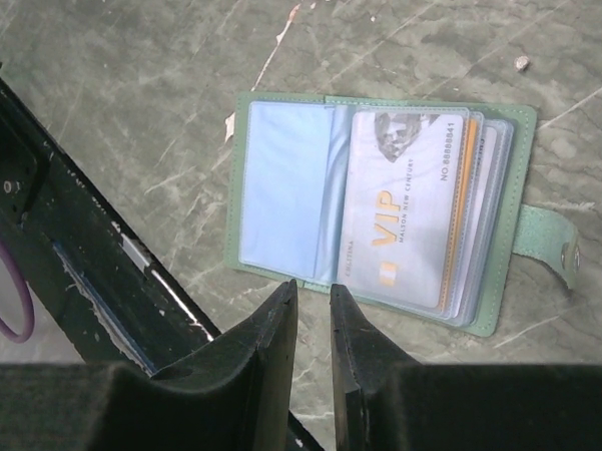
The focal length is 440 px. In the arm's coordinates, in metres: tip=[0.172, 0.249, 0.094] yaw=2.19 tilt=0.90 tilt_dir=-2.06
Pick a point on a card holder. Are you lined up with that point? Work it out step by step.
Card holder: pixel (286, 219)
Where the gripper would land if it went straight down: (387, 265)
Error right in the image ≈ -0.060 m
Error up in the image ≈ 0.021 m
Image right, in the arm's axes = (cos(yaw), sin(yaw)) = (cos(2.19), sin(2.19)) = (-0.580, 0.814)
Image up, in the arm's axes = (-sin(yaw), cos(yaw)) = (-0.814, -0.580)
Move = error right · image right + error up · image up = -0.060 · (-0.580, 0.814) + 0.021 · (-0.814, -0.580) = (0.018, -0.061) m
Target = tip + move = (0.172, 0.249) + (0.018, -0.061) = (0.190, 0.188) m
Length of the move = √(0.018² + (-0.061)²) = 0.064 m
Lined up (within 0.02 m)? 0.064 ≥ 0.02, so no
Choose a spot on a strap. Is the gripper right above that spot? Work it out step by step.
Strap: pixel (546, 232)
Where the gripper would land if it went straight down: (387, 265)
Error right in the image ≈ 0.067 m
Error up in the image ≈ 0.018 m
Image right, in the arm's axes = (cos(yaw), sin(yaw)) = (cos(2.19), sin(2.19)) = (-0.580, 0.814)
Image up, in the arm's axes = (-sin(yaw), cos(yaw)) = (-0.814, -0.580)
Move = error right · image right + error up · image up = 0.067 · (-0.580, 0.814) + 0.018 · (-0.814, -0.580) = (-0.054, 0.044) m
Target = tip + move = (0.172, 0.249) + (-0.054, 0.044) = (0.118, 0.293) m
Length of the move = √((-0.054)² + 0.044²) = 0.070 m
Lined up (within 0.02 m)? 0.070 ≥ 0.02, so no
